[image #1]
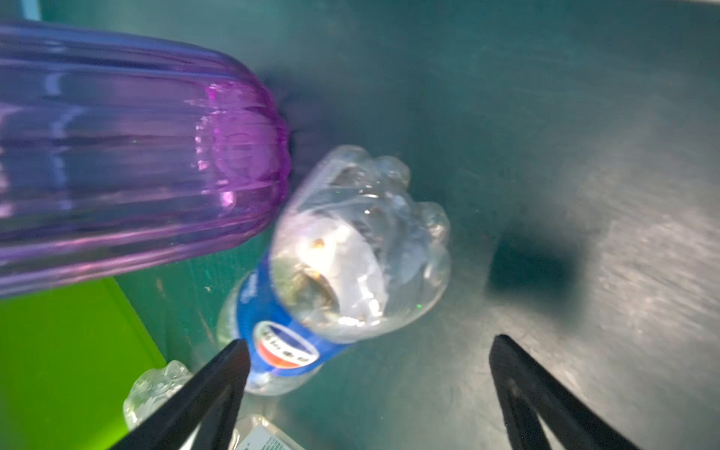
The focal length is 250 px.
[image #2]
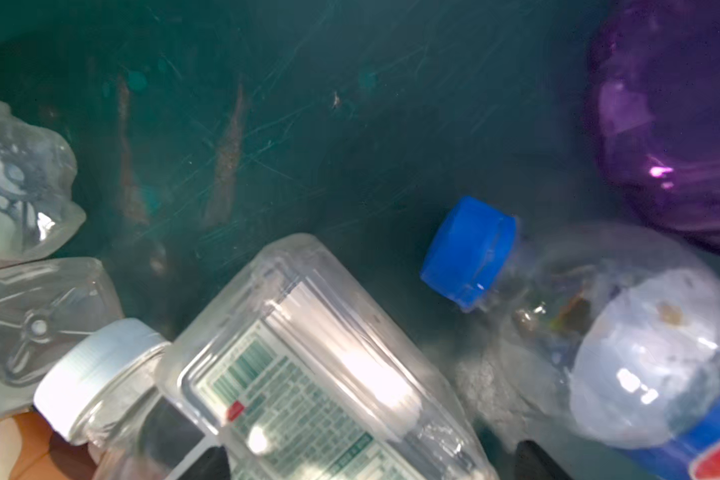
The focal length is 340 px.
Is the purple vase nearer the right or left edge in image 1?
left
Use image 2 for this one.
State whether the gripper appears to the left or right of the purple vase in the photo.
left
